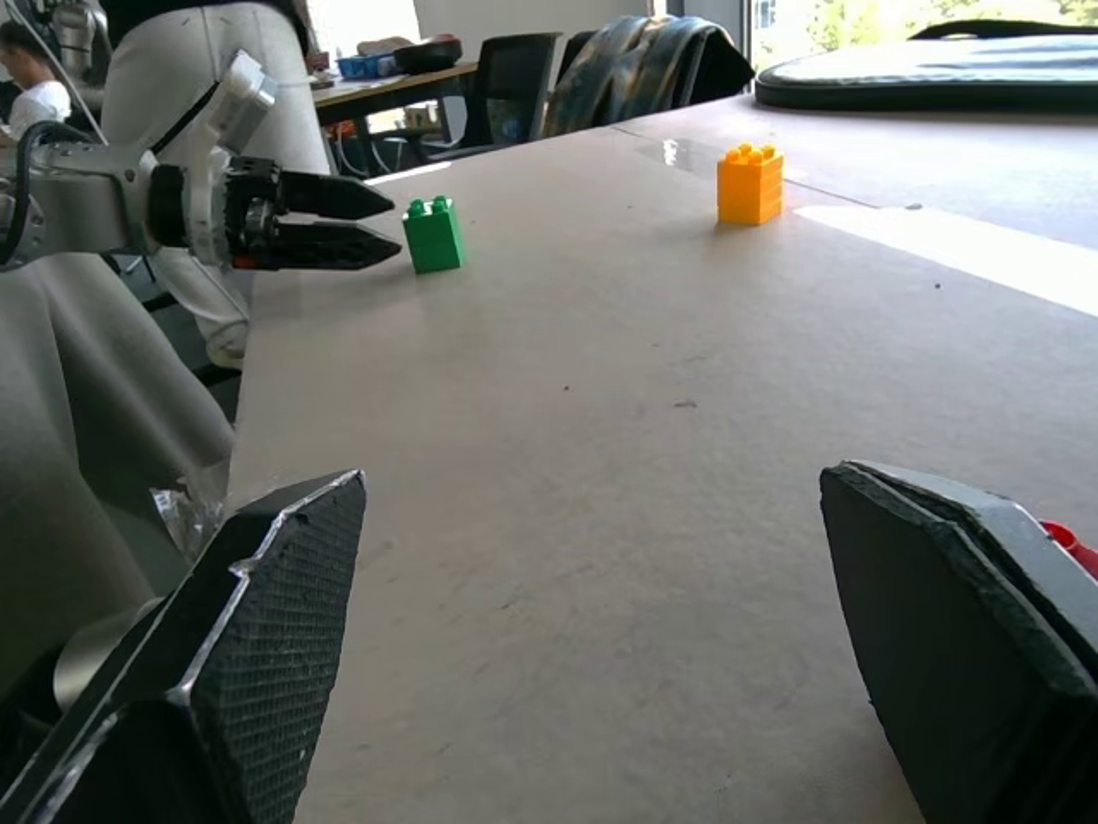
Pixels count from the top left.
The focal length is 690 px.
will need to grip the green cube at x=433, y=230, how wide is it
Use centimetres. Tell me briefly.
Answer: The real-world width of the green cube at x=433, y=230 is close to 3.5 centimetres.
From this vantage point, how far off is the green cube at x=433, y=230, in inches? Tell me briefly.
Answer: The green cube at x=433, y=230 lies at roughly 16.9 inches from the camera.
